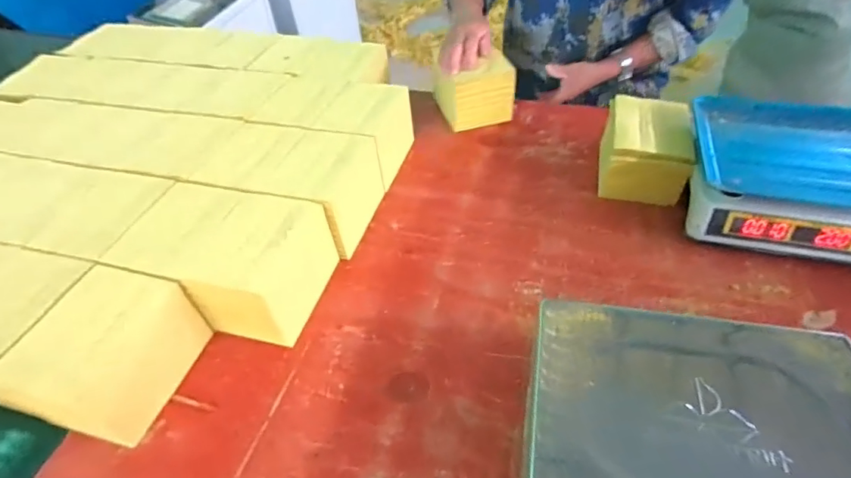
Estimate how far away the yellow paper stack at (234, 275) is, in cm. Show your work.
Opposite edges: (144, 213), (316, 304)
Physical span ≈ 26.9 cm
Span in pixels = √((316 − 144)² + (304 − 213)²) = 195 px
Focal length ≈ 470 px
Distance from the camera = focal length × physical span / span in pixels = 470 × 26.9 / 195 = 64.8 cm
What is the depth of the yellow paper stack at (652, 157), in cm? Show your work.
Opposite edges: (646, 98), (646, 203)
Physical span ≈ 17.2 cm
Span in pixels = 203 − 98 = 105 px
Distance from the camera = focal length × physical span / span in pixels = 470 × 17.2 / 105 = 77.0 cm
